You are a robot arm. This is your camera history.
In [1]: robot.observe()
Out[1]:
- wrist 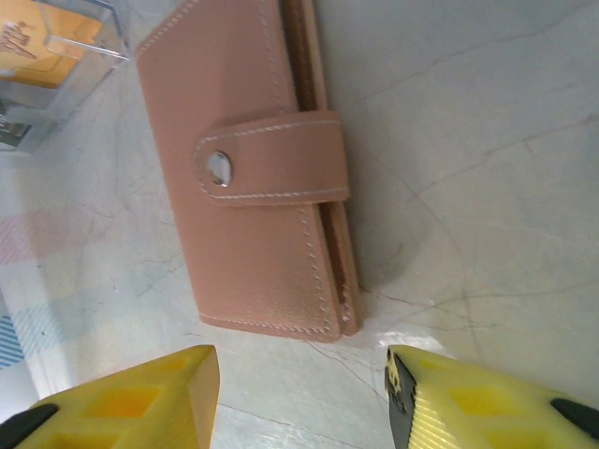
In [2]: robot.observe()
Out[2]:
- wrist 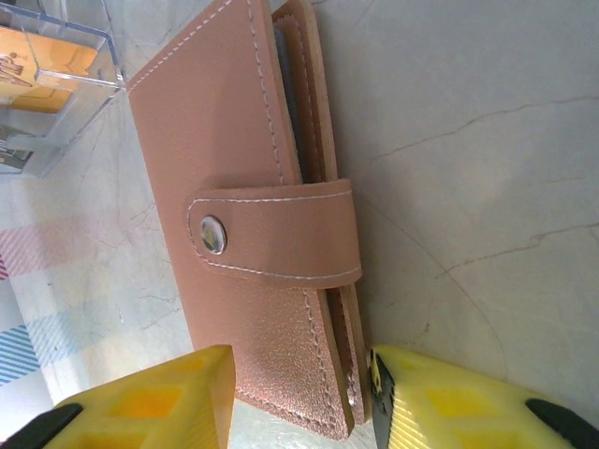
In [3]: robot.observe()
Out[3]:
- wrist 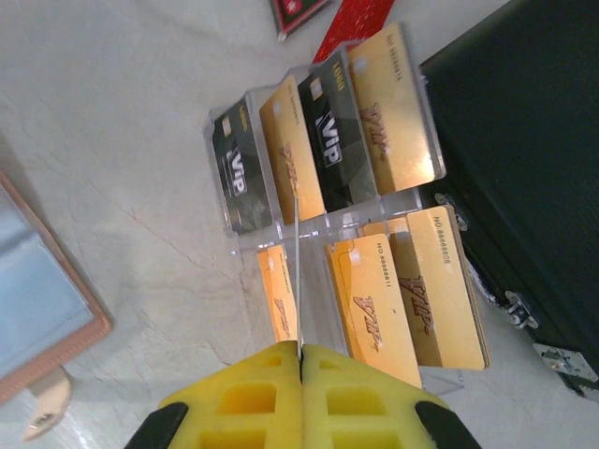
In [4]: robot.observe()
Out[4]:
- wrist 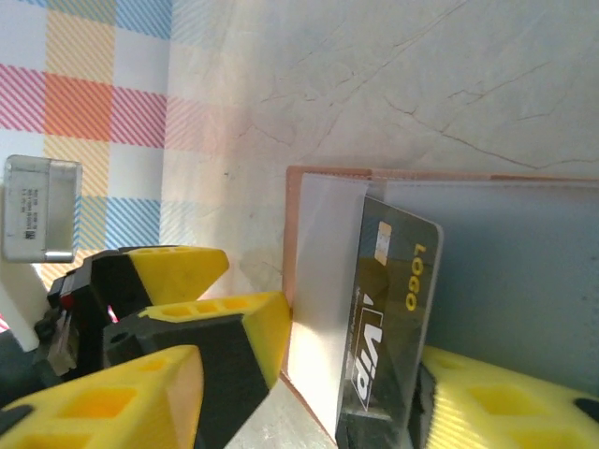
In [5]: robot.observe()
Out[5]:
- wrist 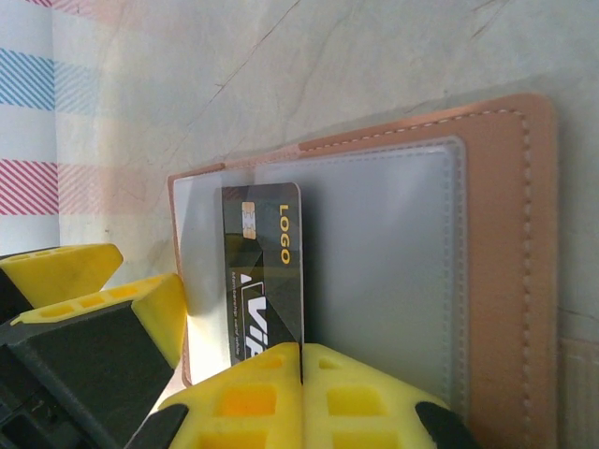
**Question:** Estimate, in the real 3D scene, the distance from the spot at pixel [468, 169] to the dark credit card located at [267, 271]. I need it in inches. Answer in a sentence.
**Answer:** The segment joining the spot at pixel [468, 169] and the dark credit card located at [267, 271] has a length of 2.6 inches.

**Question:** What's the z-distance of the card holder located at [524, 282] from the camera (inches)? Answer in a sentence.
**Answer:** Seen from the camera, the card holder located at [524, 282] lies at a depth of 2.5 inches.

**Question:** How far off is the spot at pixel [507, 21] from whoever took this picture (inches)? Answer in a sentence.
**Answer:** Seen from the camera, the spot at pixel [507, 21] lies at a depth of 2.6 inches.

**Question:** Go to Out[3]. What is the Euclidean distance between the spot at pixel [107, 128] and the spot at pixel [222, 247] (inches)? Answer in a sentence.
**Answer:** distance from the spot at pixel [107, 128] to the spot at pixel [222, 247] is roughly 4.7 inches

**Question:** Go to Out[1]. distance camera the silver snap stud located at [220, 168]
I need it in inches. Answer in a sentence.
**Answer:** The distance between the camera and the silver snap stud located at [220, 168] comes out to 4.1 inches.

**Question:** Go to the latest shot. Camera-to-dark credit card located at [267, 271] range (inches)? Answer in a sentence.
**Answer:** The depth of the dark credit card located at [267, 271] is 4.5 inches.

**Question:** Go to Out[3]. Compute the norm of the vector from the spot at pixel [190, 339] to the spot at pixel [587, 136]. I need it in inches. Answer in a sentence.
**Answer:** Measured point to point, the spot at pixel [190, 339] and the spot at pixel [587, 136] are 12.9 inches apart.

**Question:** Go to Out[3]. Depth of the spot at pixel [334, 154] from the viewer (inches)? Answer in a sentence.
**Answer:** The distance between the camera and the spot at pixel [334, 154] comes out to 8.2 inches.

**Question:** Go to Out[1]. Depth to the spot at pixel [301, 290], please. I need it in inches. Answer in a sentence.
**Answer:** Measured from the camera, the spot at pixel [301, 290] is 4.0 inches away.

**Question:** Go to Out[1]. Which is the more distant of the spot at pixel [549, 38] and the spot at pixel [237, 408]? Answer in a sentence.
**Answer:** Of the spot at pixel [549, 38] and the spot at pixel [237, 408], the camera is farther from the spot at pixel [237, 408].

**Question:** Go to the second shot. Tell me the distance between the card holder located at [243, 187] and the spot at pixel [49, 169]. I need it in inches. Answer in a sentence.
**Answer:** The actual distance between the card holder located at [243, 187] and the spot at pixel [49, 169] is close to 10.2 inches.

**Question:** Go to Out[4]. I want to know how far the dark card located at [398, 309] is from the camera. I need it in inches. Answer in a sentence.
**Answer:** The range from the camera to the dark card located at [398, 309] is 3.3 inches.

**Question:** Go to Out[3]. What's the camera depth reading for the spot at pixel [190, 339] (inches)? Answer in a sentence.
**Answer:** The spot at pixel [190, 339] lies at roughly 10.3 inches from the camera.

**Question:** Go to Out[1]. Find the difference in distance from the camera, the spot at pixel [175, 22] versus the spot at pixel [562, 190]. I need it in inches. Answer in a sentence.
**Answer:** With the spot at pixel [562, 190] set to zero depth, the spot at pixel [175, 22] sits at 1.5 inches.

